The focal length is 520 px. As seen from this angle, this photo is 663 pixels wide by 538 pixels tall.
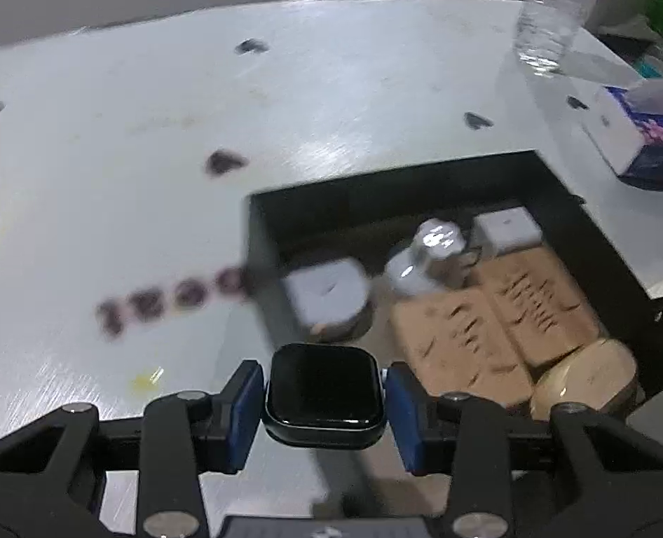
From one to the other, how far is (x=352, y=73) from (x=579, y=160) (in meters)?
0.228

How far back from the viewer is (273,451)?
249 millimetres

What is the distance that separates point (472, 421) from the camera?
95mm

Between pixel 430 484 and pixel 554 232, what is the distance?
18.1cm

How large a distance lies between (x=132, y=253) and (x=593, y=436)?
0.280 meters

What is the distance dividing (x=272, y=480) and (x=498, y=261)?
7.40 inches

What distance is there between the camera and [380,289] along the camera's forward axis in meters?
0.316

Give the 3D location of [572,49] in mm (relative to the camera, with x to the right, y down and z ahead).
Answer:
(324, -291, 604)

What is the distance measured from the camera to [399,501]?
0.239 metres

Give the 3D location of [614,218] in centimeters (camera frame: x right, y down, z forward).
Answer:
(24.4, -4.1, 40.2)

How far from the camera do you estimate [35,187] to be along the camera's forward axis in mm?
324

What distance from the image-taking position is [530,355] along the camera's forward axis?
27.8cm

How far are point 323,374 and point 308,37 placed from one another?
17.09 inches

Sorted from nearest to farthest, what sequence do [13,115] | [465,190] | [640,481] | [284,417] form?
[640,481] → [284,417] → [465,190] → [13,115]

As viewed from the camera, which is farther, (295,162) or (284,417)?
(295,162)

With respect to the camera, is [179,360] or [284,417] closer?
[284,417]

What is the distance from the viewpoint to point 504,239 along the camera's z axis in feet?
1.058

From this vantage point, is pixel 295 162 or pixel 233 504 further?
pixel 295 162

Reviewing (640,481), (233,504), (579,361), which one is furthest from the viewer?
(579,361)

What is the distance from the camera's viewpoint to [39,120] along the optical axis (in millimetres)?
366

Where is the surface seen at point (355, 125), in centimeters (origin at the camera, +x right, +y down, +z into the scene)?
(2.0, -11.7, 41.5)

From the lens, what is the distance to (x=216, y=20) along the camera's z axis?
0.492 m

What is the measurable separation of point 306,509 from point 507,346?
0.457 ft
